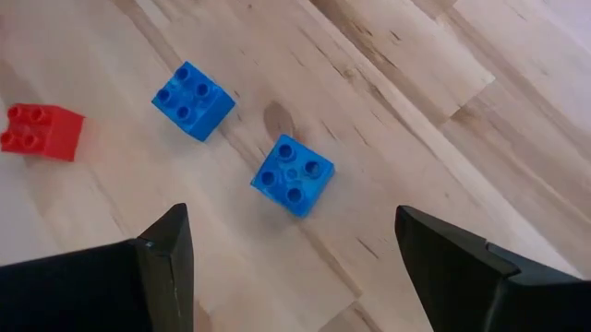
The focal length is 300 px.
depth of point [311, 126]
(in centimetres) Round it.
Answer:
18 centimetres
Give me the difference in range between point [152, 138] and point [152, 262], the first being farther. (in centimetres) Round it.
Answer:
13 centimetres
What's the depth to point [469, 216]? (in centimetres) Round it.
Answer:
16 centimetres
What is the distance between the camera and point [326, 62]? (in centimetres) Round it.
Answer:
18 centimetres
